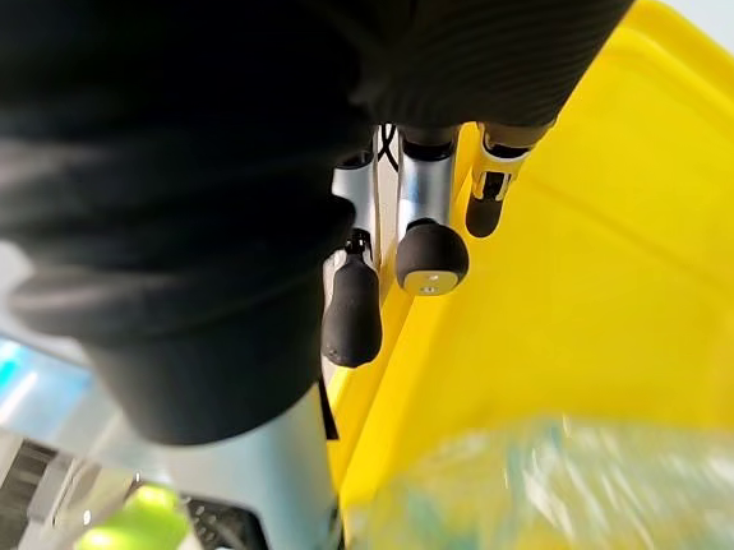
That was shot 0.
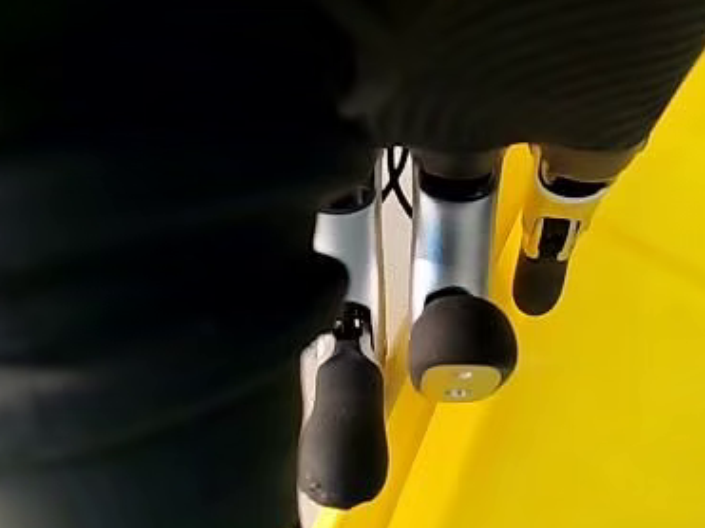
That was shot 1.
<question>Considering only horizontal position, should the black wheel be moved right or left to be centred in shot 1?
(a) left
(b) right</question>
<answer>a</answer>
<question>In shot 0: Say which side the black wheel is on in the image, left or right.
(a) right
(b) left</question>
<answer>a</answer>
